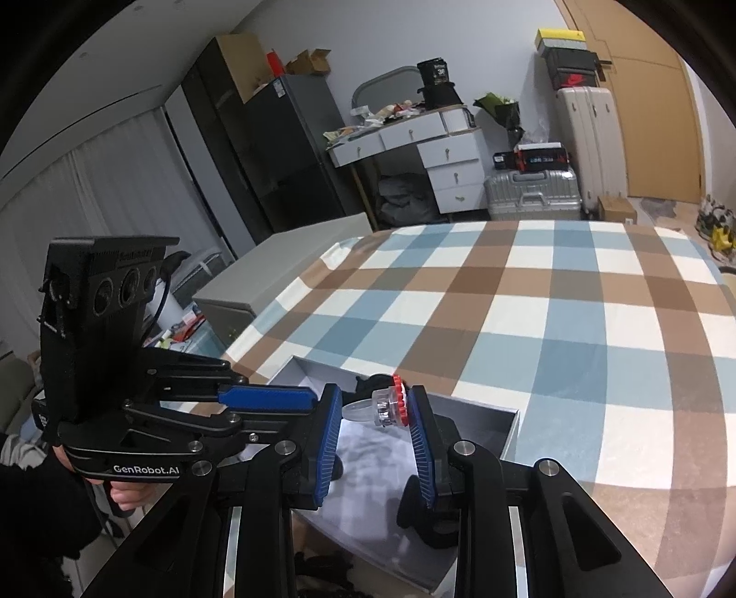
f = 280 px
What is the distance between point (550, 127) and point (268, 321), measured point to point? (in centimetres) Return JSON. -> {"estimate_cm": 197.9}
Roughly how far is point (145, 385) from point (290, 369) in the actual scene? (in centimetres) Return JSON. -> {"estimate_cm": 12.3}
What distance is point (145, 385) from the camera at? (in centimetres) Return JSON. -> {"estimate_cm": 12.3}
Is it point (327, 427) or point (290, 369) that's closer to the camera? Return JSON. -> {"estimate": "point (327, 427)"}
Depth-wise, which is further back, point (268, 321) or point (444, 376)? Return JSON. -> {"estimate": "point (268, 321)"}
